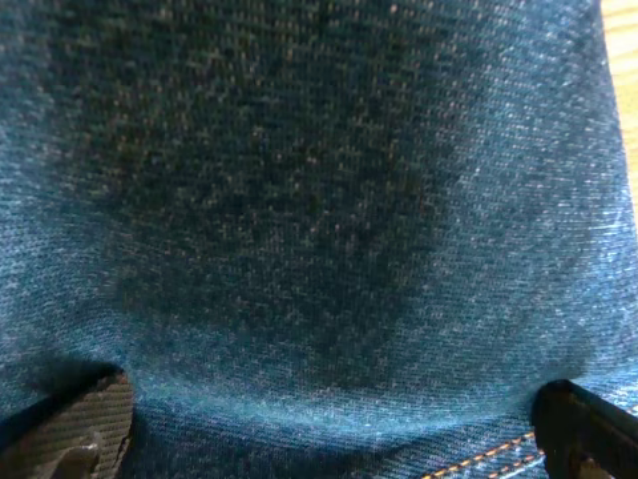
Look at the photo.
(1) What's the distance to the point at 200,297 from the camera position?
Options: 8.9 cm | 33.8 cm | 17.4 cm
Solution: 8.9 cm
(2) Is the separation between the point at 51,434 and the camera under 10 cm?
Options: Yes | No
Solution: Yes
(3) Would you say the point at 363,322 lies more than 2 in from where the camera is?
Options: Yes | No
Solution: Yes
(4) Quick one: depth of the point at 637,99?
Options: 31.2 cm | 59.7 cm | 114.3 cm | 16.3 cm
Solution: 16.3 cm
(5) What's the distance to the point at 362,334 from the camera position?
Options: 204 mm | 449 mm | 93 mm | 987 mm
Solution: 93 mm
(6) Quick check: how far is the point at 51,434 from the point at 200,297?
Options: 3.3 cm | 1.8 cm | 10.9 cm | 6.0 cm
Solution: 3.3 cm
